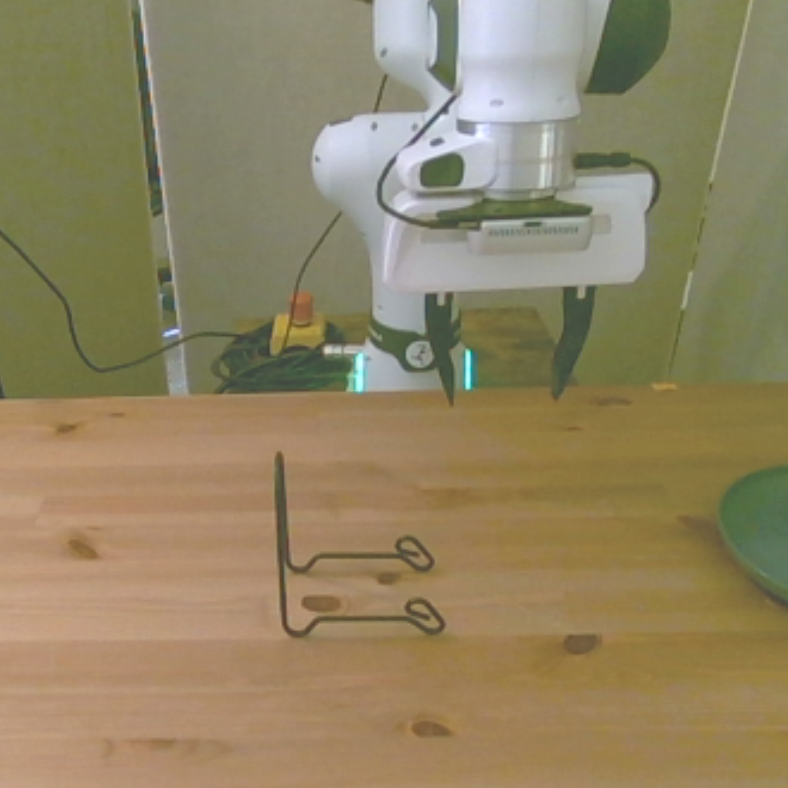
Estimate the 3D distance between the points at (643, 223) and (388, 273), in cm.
19.0
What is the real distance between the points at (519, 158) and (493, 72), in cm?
5.9
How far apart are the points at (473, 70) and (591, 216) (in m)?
0.139
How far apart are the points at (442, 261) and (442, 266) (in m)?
0.004
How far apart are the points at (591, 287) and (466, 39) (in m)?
0.208
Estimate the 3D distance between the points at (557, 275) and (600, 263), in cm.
3.2
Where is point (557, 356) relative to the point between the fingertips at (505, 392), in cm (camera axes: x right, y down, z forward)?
3.7, -2.7, -2.1
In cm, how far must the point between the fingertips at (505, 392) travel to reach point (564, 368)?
5.1
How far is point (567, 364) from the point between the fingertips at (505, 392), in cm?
5.5
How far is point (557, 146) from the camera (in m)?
0.646
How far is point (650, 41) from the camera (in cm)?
69.1
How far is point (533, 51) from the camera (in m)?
0.614
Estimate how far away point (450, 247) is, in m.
0.702
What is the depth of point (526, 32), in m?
0.610
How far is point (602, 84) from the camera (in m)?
0.718
